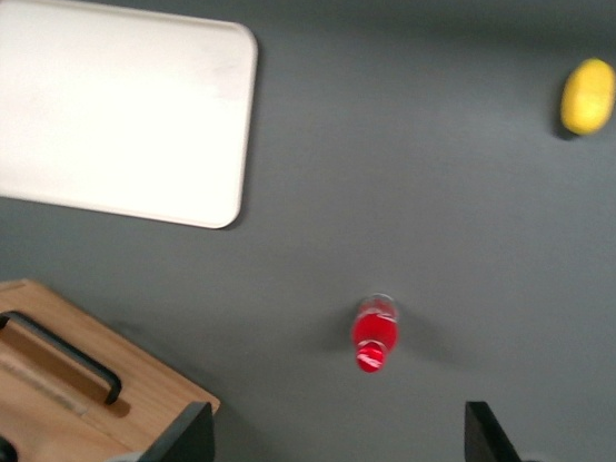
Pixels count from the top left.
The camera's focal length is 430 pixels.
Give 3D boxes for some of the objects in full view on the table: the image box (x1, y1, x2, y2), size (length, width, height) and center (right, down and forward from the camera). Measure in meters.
red bottle: [351, 294, 398, 373]; [0.051, 0.040, 0.189]; [0.081, 0.109, 0.501] m

